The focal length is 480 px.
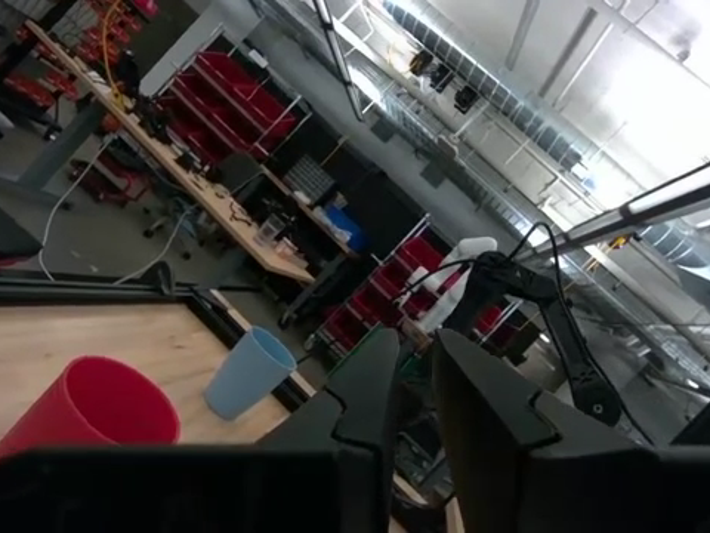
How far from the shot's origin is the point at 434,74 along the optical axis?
4.504 metres

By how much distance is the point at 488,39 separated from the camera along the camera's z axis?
11.974ft

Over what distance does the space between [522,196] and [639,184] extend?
1225 mm

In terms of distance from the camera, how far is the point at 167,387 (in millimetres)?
565

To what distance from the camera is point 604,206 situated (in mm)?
3764

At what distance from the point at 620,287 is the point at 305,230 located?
311.2cm

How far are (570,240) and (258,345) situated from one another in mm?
3765

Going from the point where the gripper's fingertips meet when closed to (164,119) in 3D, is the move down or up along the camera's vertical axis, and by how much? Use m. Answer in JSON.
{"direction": "up", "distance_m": 0.854}

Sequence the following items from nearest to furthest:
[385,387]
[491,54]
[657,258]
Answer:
[385,387] → [491,54] → [657,258]

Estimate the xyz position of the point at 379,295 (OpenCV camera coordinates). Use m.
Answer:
(0.234, 0.275, 4.537)

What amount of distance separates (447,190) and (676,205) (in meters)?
2.680

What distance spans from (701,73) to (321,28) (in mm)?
3234

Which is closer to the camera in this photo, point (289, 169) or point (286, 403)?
point (286, 403)

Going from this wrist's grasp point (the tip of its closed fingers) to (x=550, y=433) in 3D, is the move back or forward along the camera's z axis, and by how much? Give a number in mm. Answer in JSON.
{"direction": "back", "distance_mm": 49}

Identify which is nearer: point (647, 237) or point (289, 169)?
point (647, 237)

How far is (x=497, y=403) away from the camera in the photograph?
0.224ft

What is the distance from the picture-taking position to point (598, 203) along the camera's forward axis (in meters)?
3.783

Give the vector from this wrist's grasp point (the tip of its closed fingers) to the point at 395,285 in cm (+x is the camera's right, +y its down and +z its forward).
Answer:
(37.6, 15.8, 445.9)

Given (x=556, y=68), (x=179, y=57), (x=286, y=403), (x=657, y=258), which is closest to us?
(x=286, y=403)

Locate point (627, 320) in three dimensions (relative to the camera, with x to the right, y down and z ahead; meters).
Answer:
(2.615, 0.519, 4.456)

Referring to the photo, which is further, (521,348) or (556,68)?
(521,348)

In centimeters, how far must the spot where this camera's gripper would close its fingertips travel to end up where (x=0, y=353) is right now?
43.7

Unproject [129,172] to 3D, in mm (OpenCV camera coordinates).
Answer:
(-1666, -693, 3605)

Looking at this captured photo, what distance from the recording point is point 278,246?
256.1cm

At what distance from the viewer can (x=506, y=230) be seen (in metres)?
4.772

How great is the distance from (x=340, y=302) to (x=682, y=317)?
122.53 inches

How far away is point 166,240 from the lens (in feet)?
12.325
